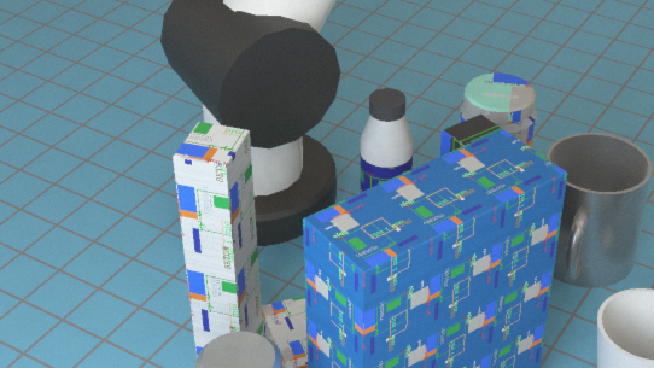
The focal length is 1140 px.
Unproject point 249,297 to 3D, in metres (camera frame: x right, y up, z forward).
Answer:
(-0.058, -0.084, 0.846)

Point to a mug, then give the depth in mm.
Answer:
[600,215], 892 mm

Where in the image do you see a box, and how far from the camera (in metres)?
(219,231), 0.784 metres

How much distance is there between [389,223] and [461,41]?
24.28 inches

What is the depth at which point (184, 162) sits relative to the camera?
75.7 cm

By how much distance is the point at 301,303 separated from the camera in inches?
35.14

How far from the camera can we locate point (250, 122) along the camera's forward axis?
91.2 cm

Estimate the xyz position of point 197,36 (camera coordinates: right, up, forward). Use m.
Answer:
(-0.104, 0.118, 0.916)

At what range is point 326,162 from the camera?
102.5 centimetres

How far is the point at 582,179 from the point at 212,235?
35.2 centimetres

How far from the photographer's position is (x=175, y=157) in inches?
29.79

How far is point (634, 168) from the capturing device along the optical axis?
0.938 metres

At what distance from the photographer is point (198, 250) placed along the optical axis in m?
0.802

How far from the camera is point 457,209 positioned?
69.3 cm
